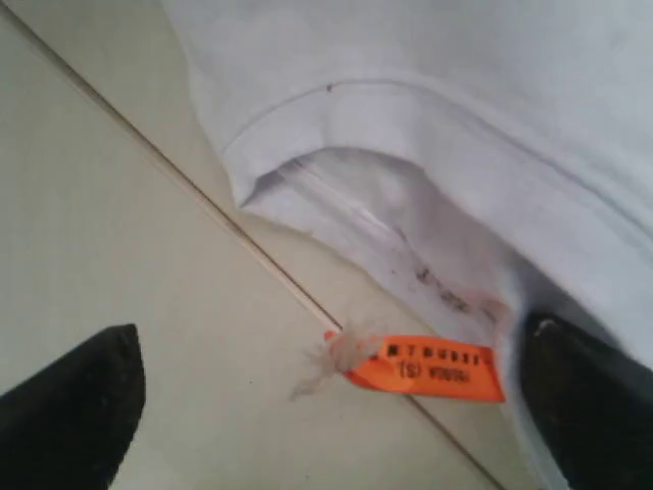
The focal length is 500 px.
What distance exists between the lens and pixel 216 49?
16.7 centimetres

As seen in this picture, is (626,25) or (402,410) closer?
(626,25)

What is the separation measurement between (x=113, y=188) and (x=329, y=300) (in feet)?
0.41

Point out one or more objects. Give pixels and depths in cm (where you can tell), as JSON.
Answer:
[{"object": "table", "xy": [122, 204], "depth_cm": 24.5}, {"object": "orange neck tag", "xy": [433, 366]}]

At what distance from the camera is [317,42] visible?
0.14 metres

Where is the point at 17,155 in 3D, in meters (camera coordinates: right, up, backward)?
(-0.170, 0.037, -0.281)

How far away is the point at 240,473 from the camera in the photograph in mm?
245

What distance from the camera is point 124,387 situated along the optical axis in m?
0.11

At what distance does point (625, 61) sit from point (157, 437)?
0.27 m

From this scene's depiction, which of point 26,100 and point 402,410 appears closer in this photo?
point 402,410

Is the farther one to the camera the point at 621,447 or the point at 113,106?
the point at 113,106

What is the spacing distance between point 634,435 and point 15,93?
30.5 centimetres

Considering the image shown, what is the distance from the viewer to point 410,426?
18.6 cm

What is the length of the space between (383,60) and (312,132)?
30 mm

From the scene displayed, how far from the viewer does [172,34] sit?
7.22 inches

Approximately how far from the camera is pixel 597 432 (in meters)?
0.09

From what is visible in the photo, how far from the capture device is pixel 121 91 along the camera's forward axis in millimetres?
216

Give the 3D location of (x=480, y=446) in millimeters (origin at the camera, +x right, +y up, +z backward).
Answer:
(55, -79, -179)
